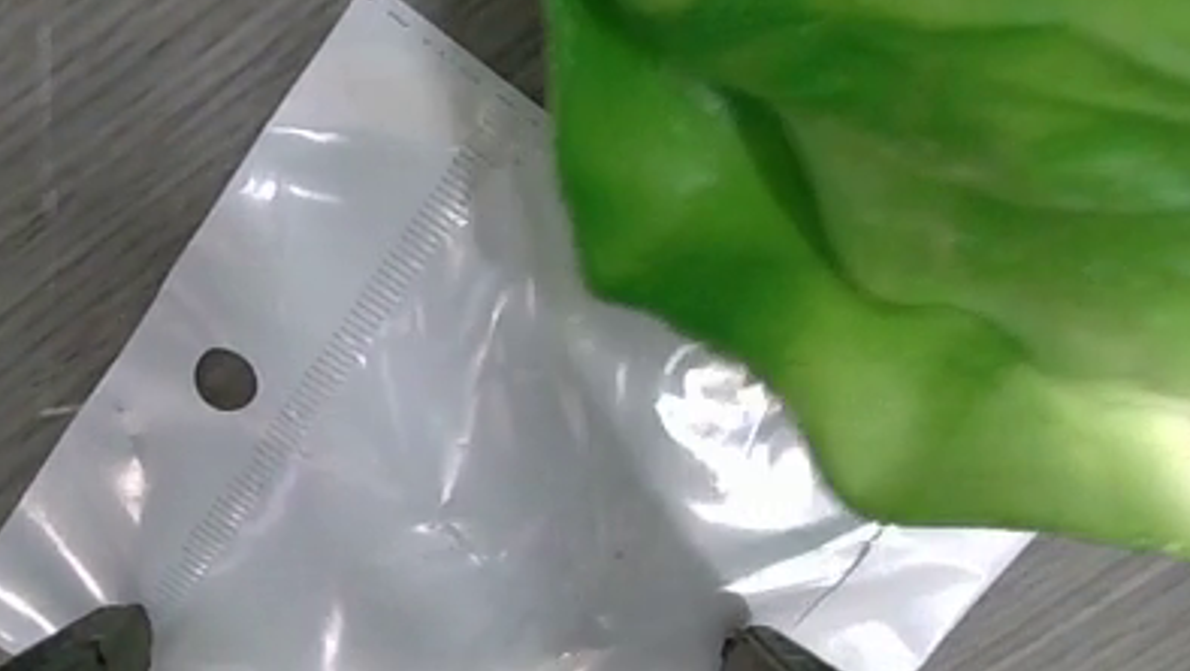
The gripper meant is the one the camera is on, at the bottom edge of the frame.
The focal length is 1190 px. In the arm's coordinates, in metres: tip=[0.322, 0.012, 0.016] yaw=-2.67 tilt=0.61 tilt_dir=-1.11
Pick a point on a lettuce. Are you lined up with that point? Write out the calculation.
Lettuce: at (986, 101)
Where the gripper would land if lowered vertically: (429, 639)
Gap right in the picture ≈ 0.041 m
Gap up in the picture ≈ 0.062 m
Picture right, in the arm's axes = (cos(yaw), sin(yaw)) = (cos(-2.67), sin(-2.67)) = (-0.891, -0.454)
Picture up, in the arm's axes = (-sin(yaw), cos(yaw)) = (0.454, -0.891)
Move = gap right * picture right + gap up * picture up = 0.041 * (-0.891, -0.454) + 0.062 * (0.454, -0.891) = (-0.008, -0.074) m
Target = tip + move = (0.322, 0.012) + (-0.008, -0.074) = (0.314, -0.062) m
Distance to move = sqrt((-0.008)^2 + (-0.074)^2) = 0.074 m
Lined up (within 0.02 m)? 0.074 >= 0.02, so no
